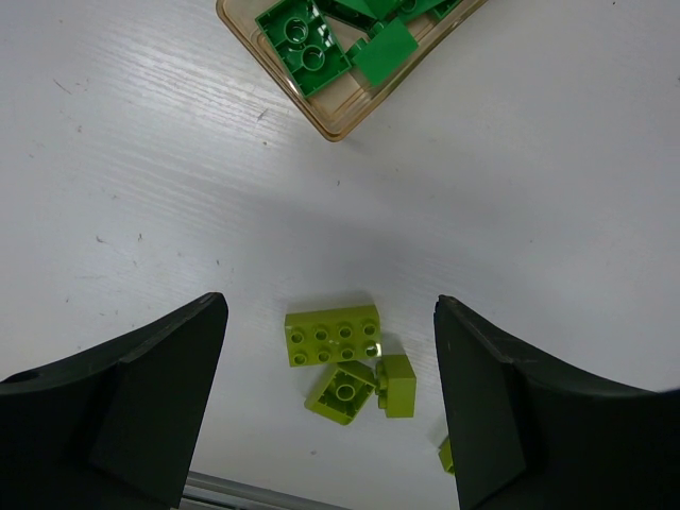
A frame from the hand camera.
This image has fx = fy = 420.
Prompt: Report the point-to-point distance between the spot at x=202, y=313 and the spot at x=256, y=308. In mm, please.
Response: Roughly 163 mm

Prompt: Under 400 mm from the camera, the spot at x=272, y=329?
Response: Yes

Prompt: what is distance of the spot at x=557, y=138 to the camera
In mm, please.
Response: Roughly 270 mm

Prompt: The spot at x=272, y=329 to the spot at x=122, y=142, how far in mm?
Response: Roughly 153 mm

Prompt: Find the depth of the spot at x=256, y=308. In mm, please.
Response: Roughly 288 mm

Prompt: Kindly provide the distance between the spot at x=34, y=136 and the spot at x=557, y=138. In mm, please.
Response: Roughly 325 mm

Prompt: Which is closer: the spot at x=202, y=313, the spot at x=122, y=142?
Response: The spot at x=202, y=313

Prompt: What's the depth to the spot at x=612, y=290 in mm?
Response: Roughly 304 mm

